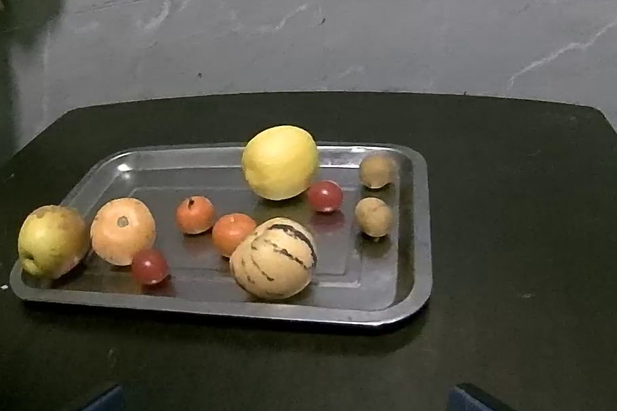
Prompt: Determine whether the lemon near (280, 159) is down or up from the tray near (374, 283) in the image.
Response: up

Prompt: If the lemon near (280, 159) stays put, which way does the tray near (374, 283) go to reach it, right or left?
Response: left

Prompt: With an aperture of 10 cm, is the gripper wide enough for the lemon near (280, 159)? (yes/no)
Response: Yes.

